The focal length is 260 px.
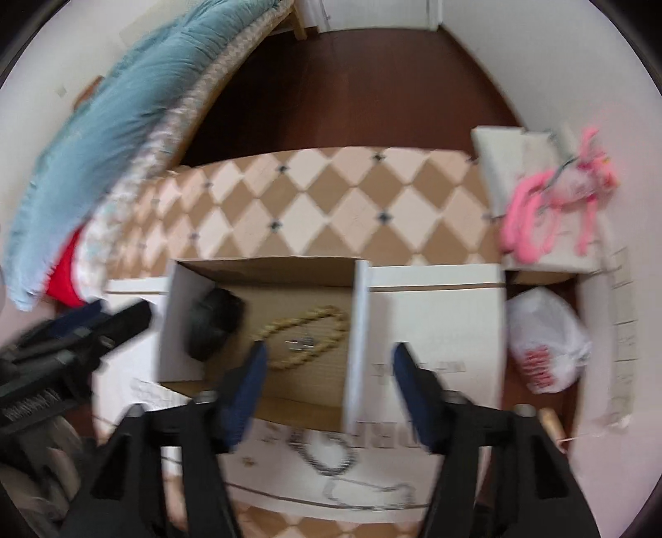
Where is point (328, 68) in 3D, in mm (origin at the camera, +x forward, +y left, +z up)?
(1057, 5, 1191)

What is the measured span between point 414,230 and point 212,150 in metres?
1.15

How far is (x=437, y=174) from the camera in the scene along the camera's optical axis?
0.843 feet

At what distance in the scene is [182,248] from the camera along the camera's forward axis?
30.1cm

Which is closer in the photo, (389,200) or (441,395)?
(441,395)

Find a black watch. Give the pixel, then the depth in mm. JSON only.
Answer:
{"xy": [211, 323], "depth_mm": 211}

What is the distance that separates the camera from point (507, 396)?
1.732 ft

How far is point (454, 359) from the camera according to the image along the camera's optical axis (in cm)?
20.5

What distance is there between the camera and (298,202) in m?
0.28

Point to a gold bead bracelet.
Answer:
(308,333)

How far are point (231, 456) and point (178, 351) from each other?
12.8 centimetres

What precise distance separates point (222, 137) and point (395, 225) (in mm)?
1163

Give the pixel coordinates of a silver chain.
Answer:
[335,455]

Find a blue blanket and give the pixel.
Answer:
(116, 120)

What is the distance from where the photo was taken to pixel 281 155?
30.7 cm

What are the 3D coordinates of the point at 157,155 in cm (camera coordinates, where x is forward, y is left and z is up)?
(42.2, 38.4, 28.1)

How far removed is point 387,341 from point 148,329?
189 millimetres

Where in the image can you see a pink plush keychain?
(555, 207)

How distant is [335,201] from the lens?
27.1 centimetres

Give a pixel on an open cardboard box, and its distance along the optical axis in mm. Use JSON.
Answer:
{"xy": [360, 315], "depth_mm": 163}

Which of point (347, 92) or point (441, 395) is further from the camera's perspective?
point (347, 92)

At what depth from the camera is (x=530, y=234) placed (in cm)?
40.1

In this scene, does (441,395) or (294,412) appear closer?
(441,395)
